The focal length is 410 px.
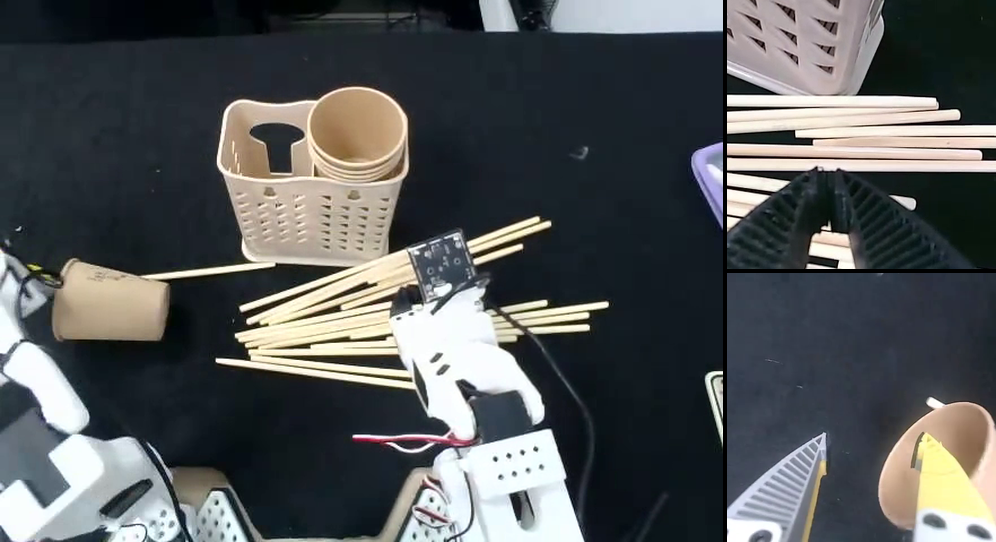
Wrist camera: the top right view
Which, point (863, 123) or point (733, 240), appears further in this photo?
point (863, 123)

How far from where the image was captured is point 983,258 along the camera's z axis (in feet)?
0.612

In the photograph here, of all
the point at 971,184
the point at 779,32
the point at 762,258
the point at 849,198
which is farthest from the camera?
the point at 971,184

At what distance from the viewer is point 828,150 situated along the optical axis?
0.196m

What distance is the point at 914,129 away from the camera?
20.3 cm

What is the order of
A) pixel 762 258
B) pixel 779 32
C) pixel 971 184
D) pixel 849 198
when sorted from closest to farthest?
pixel 762 258 → pixel 849 198 → pixel 779 32 → pixel 971 184

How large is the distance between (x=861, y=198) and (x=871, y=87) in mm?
102

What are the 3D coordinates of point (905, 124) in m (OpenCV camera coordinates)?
(0.022, -0.005, 0.206)

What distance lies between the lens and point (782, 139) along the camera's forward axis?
198mm

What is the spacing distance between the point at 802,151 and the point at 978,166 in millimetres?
85

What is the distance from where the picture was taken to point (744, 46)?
0.184m

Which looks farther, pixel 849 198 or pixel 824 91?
pixel 824 91

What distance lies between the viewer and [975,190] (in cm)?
19.8

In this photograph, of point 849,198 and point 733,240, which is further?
point 849,198

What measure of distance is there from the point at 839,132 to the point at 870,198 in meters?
0.082

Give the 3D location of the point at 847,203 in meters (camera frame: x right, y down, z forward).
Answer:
(-0.004, 0.020, 0.121)

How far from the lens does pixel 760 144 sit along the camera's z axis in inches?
7.69

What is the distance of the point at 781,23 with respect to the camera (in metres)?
0.157

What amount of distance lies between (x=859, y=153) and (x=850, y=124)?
1.5 cm

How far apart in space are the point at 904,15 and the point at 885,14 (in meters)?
0.011

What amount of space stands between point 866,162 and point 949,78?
6.6cm

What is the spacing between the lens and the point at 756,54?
188 mm

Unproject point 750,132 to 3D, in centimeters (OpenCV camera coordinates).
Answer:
(-5.4, -0.1, 19.8)
